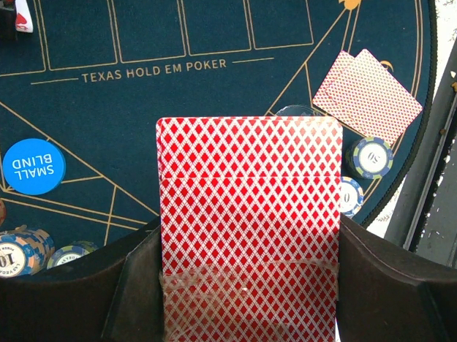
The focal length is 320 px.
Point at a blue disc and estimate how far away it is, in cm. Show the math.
Location: (34, 161)
Edge pixels: (3, 166), (65, 166)
Size in pixels = 65 - 3 = 62 px
Physical size ≈ 5.2 cm
Depth = focal length × physical size / size in pixels = 320 × 5.2 / 62 = 26.8 cm
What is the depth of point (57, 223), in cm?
28.2
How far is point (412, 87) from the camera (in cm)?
32.6
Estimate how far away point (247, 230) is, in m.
0.108
